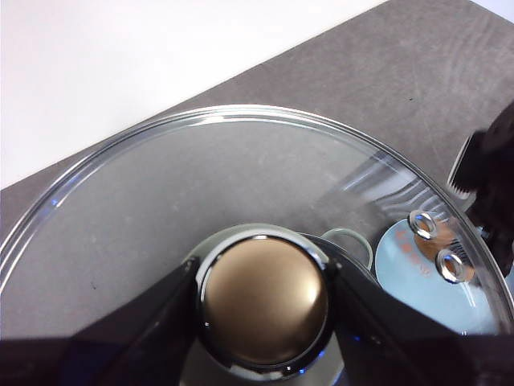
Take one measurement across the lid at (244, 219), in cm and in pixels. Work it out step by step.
True size ≈ 20.6 cm
Edge pixels: (19, 222), (465, 218)
Size in the image = sqrt((465 - 19)^2 + (222 - 218)^2) = 446 px
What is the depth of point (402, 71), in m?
0.813
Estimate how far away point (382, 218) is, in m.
0.579
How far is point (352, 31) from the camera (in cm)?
89.9
